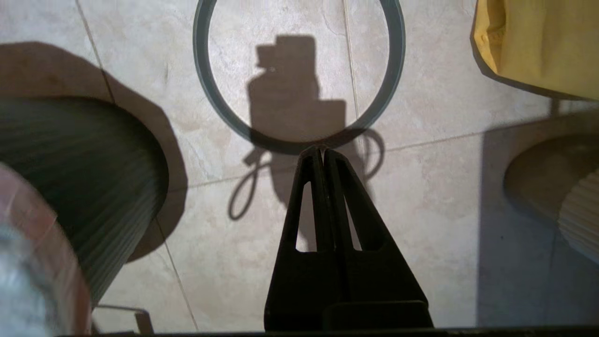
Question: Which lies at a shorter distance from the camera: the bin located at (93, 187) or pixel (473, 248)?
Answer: bin located at (93, 187)

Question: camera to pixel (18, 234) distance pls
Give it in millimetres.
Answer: 150

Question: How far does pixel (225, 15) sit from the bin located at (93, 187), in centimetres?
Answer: 23.8

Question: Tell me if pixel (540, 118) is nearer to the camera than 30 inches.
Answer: yes

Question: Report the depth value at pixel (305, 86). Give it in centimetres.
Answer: 38.7

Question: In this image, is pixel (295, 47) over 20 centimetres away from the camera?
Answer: yes

